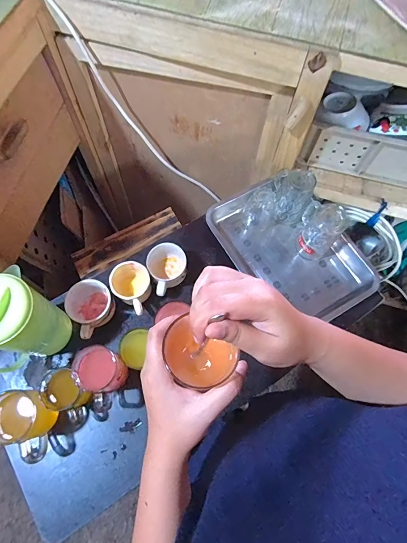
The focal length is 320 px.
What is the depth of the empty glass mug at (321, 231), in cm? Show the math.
Edge pixels: (341, 207), (300, 256)
Actual size ≈ 13.7 cm
Apparent size = √((341 - 300)² + (256 - 207)²) = 64 px
Depth = focal length · actual size / apparent size = 320 · 13.7 / 64 = 68.5 cm
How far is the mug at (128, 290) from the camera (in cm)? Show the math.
Edge pixels: (136, 261), (137, 314)
Actual size ≈ 10.8 cm
Apparent size = √((137 - 136)² + (314 - 261)²) = 53 px
Depth = focal length · actual size / apparent size = 320 · 10.8 / 53 = 65.2 cm
